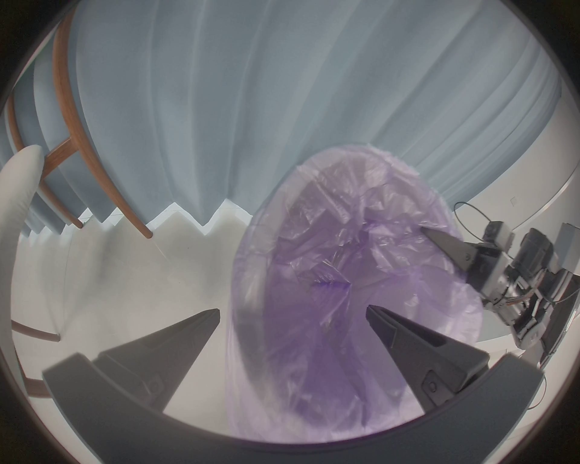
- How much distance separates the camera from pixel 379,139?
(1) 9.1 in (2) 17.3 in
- (2)
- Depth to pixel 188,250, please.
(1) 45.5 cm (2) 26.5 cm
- (1)
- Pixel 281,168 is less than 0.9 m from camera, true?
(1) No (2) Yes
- (2)
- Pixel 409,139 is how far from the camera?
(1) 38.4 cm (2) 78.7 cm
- (1)
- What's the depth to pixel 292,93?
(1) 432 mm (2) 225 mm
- (2)
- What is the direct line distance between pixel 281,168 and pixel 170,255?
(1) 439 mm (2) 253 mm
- (1)
